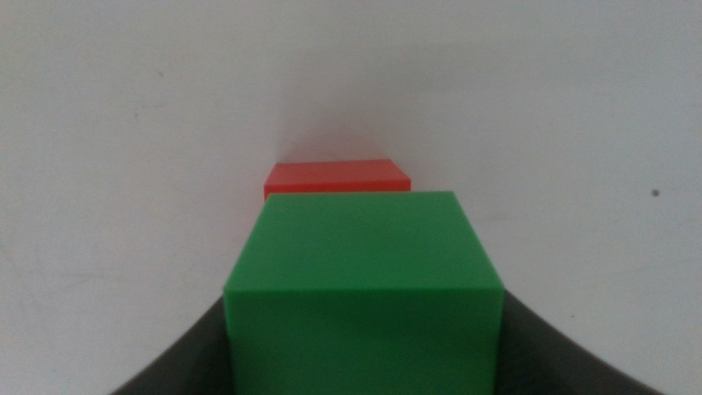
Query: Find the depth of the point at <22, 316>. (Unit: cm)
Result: Looks like 20.6 cm.
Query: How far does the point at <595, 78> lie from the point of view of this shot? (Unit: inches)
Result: 8.0 in.
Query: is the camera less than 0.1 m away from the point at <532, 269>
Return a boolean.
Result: False
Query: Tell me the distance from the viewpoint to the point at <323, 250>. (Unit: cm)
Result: That's 11.1 cm.
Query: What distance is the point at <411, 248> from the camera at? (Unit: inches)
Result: The camera is 4.5 in from the point at <411, 248>.
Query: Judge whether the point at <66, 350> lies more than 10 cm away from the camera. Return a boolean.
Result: True
